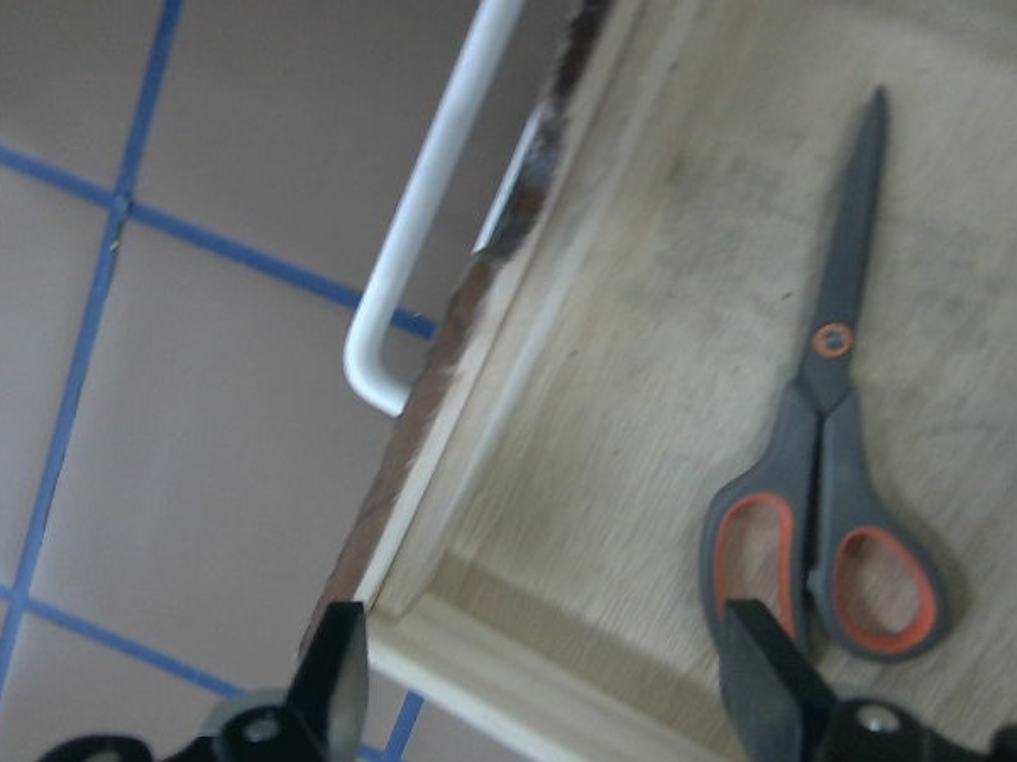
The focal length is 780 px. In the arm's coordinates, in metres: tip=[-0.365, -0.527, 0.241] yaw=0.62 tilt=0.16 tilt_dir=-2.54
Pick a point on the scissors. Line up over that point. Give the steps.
Scissors: pixel (811, 478)
Spot straight below the gripper: (569, 532)
Error right in the image ≈ 0.078 m
Error up in the image ≈ 0.025 m
Image right, in the arm's axes = (cos(yaw), sin(yaw)) = (cos(0.62), sin(0.62)) = (0.814, 0.581)
Image up, in the arm's axes = (-sin(yaw), cos(yaw)) = (-0.581, 0.814)
Move = error right × image right + error up × image up = 0.078 × (0.814, 0.581) + 0.025 × (-0.581, 0.814) = (0.049, 0.066) m
Goal = tip + move = (-0.365, -0.527) + (0.049, 0.066) = (-0.316, -0.461) m
Distance to move = √(0.049² + 0.066²) = 0.082 m
Lined up already (within 0.02 m)? 0.082 ≥ 0.02, so no
